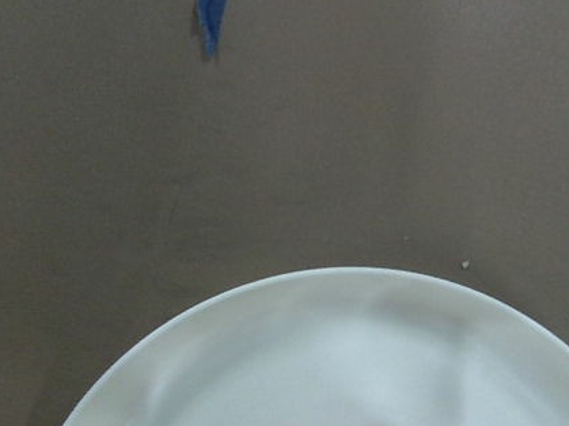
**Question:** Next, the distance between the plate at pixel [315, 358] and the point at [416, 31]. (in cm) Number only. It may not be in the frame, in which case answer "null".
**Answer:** 10.7

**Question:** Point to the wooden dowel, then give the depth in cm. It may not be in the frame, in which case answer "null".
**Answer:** null

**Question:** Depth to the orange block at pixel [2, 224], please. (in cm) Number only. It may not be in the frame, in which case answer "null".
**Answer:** null

